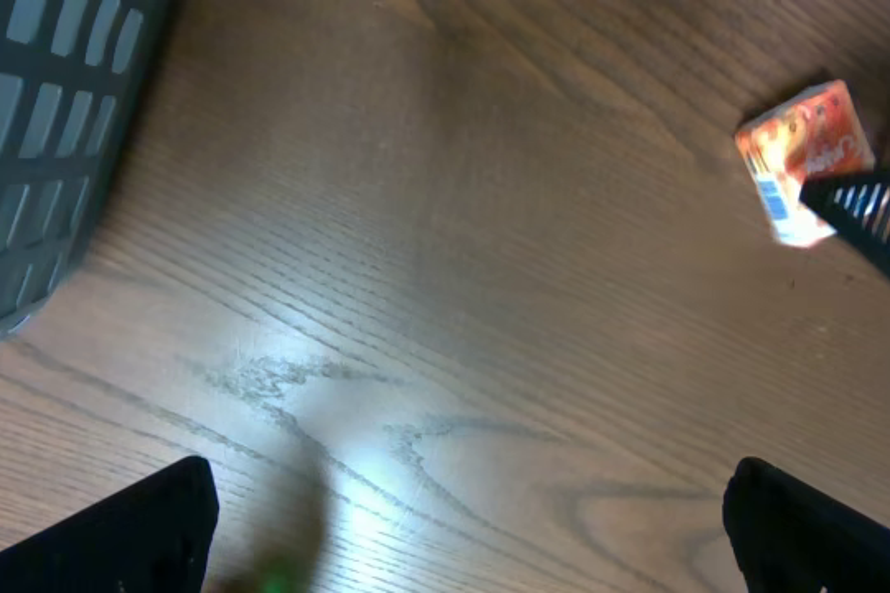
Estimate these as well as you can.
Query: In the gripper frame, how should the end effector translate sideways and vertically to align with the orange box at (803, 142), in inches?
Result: It's 6.9 in to the right and 0.9 in up.
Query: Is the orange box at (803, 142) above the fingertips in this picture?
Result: Yes.
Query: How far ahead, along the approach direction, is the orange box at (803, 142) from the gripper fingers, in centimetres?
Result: It's 21.4 cm.
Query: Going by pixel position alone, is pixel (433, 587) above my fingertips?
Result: No.
